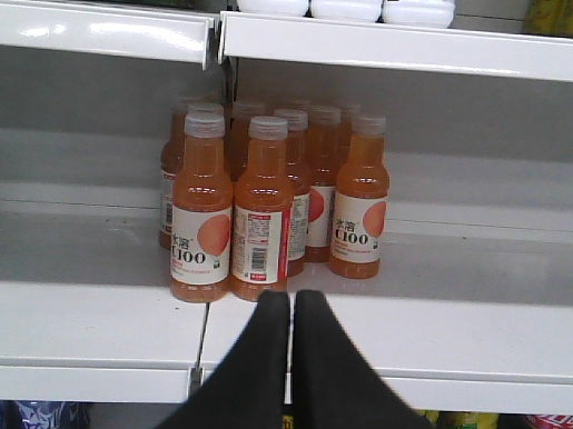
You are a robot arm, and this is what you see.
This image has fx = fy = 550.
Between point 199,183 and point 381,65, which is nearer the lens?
Point 381,65.
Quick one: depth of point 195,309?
About 58.7 centimetres.
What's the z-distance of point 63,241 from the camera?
About 71.8 centimetres.
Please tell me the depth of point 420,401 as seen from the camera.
About 51.4 centimetres.
